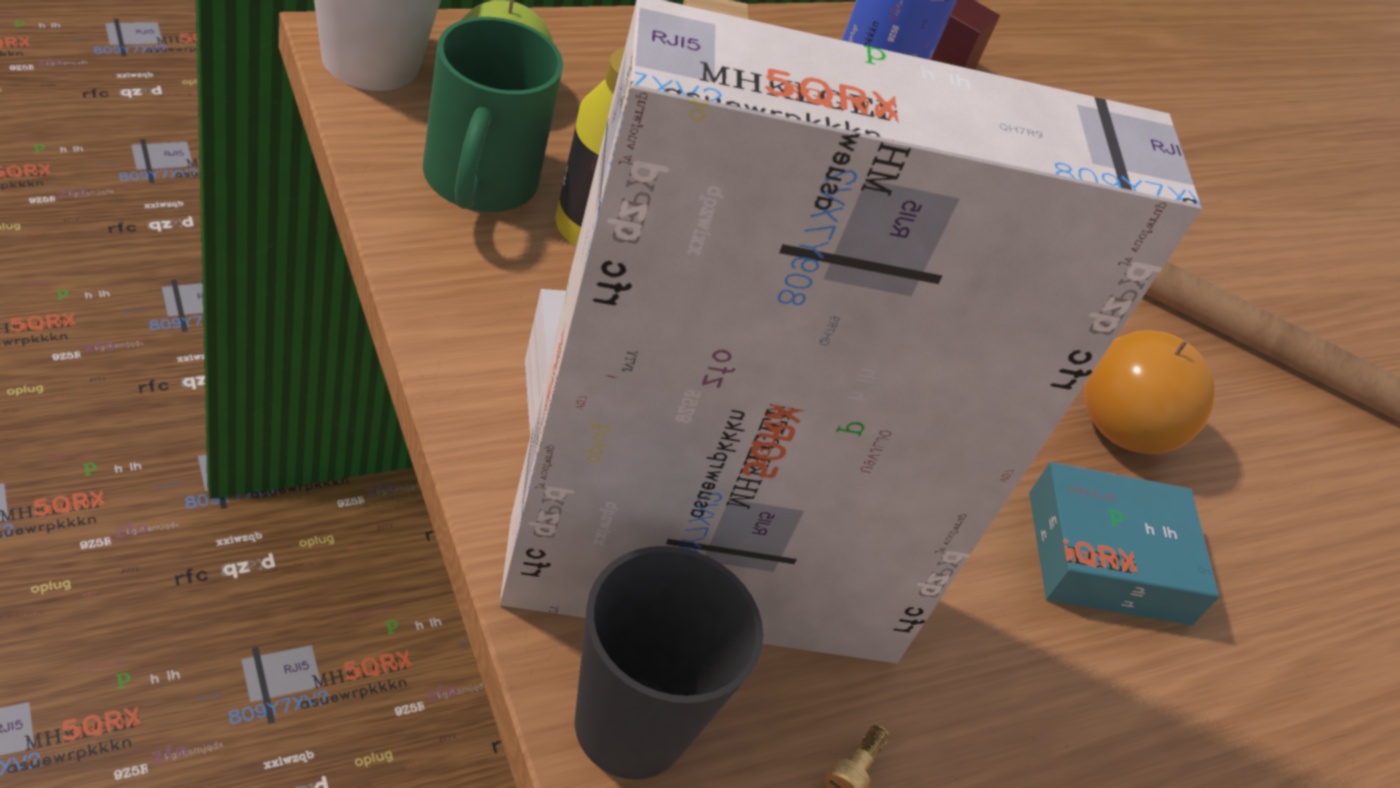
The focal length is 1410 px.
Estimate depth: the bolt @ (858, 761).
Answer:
In this image, the depth of the bolt @ (858, 761) is roughly 0.629 m.
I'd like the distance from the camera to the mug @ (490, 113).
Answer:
The z-distance from the camera to the mug @ (490, 113) is 0.770 m.
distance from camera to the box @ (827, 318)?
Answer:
The box @ (827, 318) appears at a camera distance of 0.511 m.
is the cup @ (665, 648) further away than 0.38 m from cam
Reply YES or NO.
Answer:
YES
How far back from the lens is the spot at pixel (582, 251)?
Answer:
From the viewpoint of this photo, the spot at pixel (582, 251) is 0.519 m away.
